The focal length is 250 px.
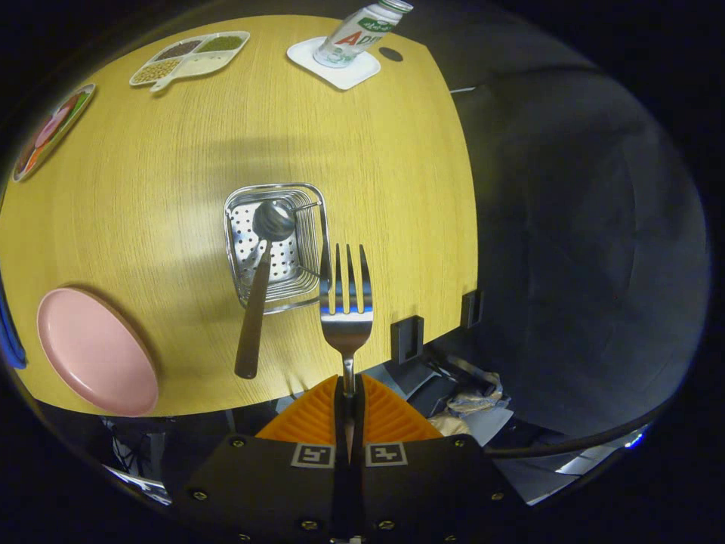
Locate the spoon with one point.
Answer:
[263, 279]

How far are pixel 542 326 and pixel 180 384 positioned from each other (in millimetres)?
999

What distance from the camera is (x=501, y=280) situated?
0.791 m

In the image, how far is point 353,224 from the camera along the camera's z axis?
1.036ft

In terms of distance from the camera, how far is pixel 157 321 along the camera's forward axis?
0.204 metres

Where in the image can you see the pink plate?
(94,351)

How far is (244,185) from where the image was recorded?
0.237m

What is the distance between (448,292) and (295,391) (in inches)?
12.96

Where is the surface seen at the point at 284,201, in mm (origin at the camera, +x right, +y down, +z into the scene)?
(-87, -92, 260)

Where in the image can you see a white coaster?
(347, 78)

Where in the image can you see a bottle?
(358,29)

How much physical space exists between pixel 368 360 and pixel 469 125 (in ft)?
2.633

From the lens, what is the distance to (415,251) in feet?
1.243

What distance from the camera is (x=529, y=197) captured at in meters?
0.584

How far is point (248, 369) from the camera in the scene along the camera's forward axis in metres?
0.120

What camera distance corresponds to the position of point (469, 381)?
976mm

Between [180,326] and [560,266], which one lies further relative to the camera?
[560,266]

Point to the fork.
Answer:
[347, 328]

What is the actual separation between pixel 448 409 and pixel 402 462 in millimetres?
1149

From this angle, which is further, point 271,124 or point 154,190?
point 271,124

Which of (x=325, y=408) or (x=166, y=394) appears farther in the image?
(x=166, y=394)

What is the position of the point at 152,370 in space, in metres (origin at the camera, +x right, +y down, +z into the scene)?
(-0.231, 0.122, 0.176)

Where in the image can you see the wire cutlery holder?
(279, 249)
